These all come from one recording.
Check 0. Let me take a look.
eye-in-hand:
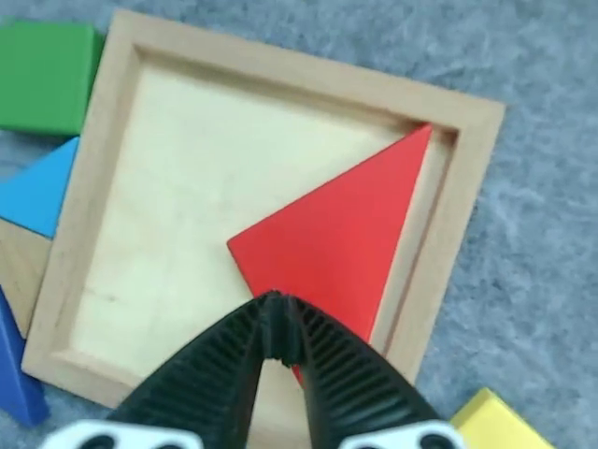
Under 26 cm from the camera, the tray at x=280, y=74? yes
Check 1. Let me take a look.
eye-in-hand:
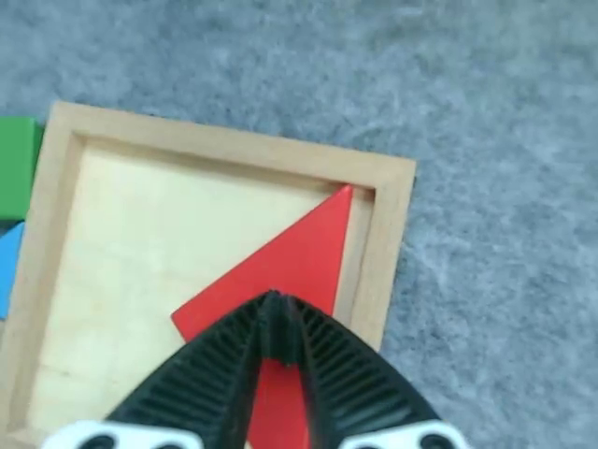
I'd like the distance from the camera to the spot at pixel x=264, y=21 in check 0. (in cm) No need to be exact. 13 cm
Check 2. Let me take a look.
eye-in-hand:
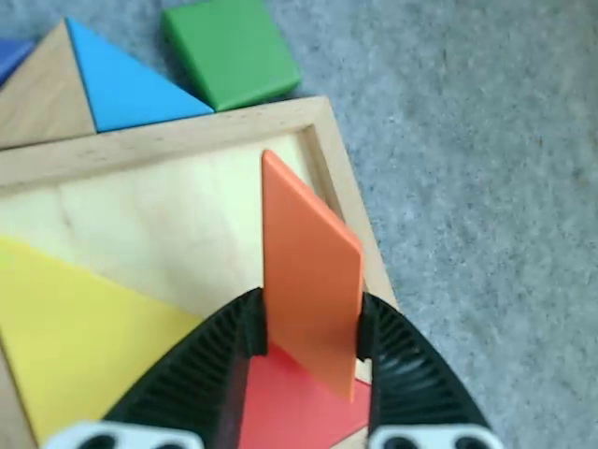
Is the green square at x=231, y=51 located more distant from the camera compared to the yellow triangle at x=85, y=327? yes
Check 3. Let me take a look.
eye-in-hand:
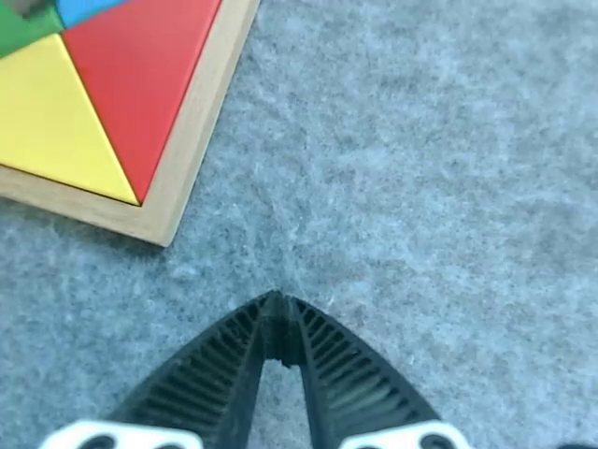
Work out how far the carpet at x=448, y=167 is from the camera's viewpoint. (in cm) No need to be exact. 14 cm
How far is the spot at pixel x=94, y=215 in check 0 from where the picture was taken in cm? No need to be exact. 13 cm
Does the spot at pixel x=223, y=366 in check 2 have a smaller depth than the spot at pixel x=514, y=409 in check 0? yes
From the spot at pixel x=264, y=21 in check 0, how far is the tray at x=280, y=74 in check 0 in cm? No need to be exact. 2 cm
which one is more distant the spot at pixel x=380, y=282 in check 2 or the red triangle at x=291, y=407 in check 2 the spot at pixel x=380, y=282 in check 2
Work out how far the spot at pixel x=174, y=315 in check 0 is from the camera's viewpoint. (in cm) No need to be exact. 14 cm
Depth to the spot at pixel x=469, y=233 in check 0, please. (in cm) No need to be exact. 12 cm
